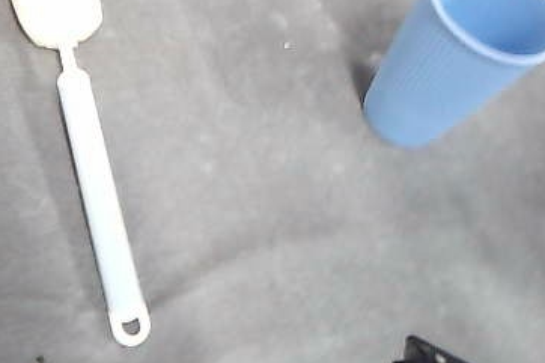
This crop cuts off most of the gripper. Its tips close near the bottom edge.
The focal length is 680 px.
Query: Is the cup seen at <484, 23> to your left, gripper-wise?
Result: no
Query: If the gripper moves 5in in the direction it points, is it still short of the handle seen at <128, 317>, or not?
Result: yes
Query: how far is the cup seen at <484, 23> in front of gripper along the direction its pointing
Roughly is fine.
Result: Looks like 32cm.
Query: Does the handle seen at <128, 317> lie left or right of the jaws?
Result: The handle seen at <128, 317>? left.
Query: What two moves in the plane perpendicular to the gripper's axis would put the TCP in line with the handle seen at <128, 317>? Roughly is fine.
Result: It's 2cm to the left and 10cm down.
